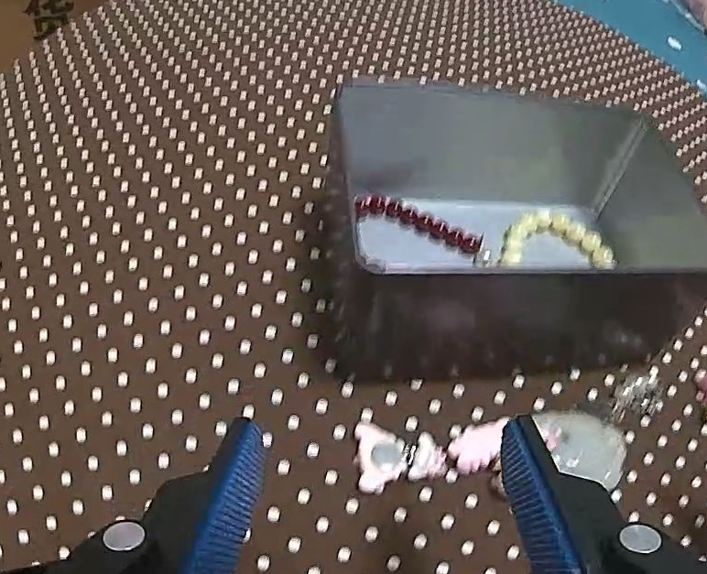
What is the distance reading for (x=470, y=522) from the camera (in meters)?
0.182

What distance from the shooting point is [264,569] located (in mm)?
166

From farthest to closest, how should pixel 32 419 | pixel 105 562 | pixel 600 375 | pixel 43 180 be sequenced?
pixel 43 180, pixel 600 375, pixel 32 419, pixel 105 562

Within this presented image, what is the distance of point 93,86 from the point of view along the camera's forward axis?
305 millimetres

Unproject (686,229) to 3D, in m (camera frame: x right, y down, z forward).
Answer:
(0.138, -0.024, 0.205)

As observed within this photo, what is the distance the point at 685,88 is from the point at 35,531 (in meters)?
0.525

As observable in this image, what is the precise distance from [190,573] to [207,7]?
0.401m

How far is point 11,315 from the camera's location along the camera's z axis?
208 millimetres

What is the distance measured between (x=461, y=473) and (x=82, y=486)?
13.5 cm

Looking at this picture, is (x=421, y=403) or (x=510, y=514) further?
(x=421, y=403)

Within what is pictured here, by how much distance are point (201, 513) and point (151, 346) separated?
136 millimetres

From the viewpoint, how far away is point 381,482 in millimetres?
184

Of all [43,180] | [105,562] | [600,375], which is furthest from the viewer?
[43,180]

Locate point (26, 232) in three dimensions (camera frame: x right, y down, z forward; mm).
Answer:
(-155, -25, 234)

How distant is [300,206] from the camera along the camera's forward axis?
26.2 cm

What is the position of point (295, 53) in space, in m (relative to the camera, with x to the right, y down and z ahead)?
(-0.039, -0.151, 0.344)

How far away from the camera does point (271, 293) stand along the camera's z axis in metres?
0.231

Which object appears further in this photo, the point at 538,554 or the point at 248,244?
the point at 248,244

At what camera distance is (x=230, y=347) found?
0.214 m

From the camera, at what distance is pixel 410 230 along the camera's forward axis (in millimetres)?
257

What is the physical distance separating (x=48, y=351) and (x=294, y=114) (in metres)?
0.181

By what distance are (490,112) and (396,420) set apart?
0.133 meters

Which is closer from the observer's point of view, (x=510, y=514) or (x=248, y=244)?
(x=510, y=514)
